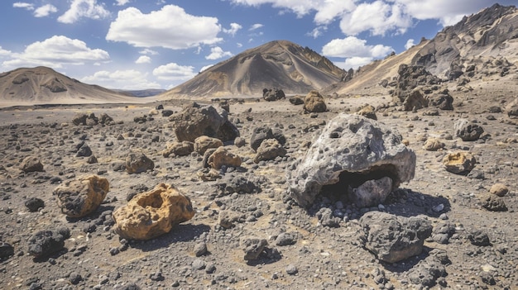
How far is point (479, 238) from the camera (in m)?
4.426
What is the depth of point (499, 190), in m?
5.914
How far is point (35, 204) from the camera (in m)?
6.609
